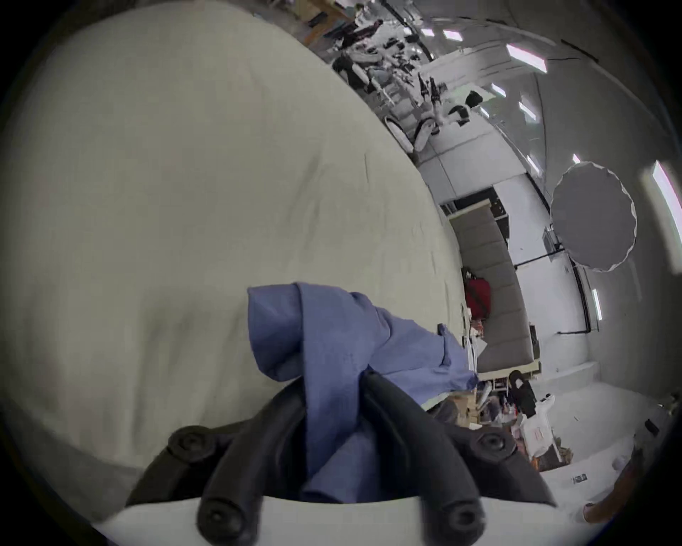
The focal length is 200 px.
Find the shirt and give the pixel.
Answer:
(333, 351)

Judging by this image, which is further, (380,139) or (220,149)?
(380,139)

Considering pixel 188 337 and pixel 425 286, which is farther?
pixel 425 286

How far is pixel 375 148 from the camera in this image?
531 millimetres

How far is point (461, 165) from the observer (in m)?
2.542

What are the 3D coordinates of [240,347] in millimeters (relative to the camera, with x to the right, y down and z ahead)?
(-74, 55, 131)

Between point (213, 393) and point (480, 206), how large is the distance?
170.2 cm

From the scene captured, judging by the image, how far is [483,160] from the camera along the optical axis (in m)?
2.281

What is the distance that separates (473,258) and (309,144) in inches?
50.90

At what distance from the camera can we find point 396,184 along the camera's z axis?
1.838 feet

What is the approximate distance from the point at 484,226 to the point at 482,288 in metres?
0.502

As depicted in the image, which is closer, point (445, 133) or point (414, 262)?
point (414, 262)

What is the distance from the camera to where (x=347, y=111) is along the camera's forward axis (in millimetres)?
481

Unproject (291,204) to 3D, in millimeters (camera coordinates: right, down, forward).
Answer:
(-55, -76, 209)

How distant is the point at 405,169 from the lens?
2.531 ft

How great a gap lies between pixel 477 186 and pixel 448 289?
8.608 ft

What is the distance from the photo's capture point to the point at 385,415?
66 mm

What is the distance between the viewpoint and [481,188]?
2.290 meters
